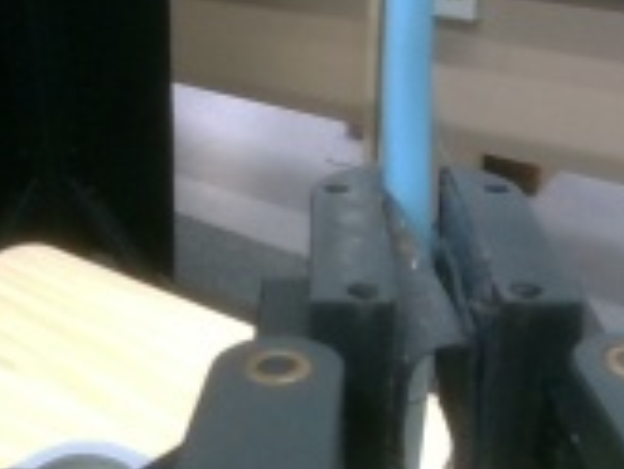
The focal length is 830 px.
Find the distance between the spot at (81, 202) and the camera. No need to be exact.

1.5 metres

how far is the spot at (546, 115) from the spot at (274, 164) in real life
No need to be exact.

1.0 metres

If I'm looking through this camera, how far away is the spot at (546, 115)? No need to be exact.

1.4 metres

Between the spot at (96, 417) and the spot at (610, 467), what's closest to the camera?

the spot at (610, 467)

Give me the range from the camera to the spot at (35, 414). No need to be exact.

0.4 metres

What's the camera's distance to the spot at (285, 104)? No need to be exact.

1.7 metres

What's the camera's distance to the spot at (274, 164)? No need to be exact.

2.3 metres

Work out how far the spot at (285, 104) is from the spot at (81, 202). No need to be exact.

0.5 metres

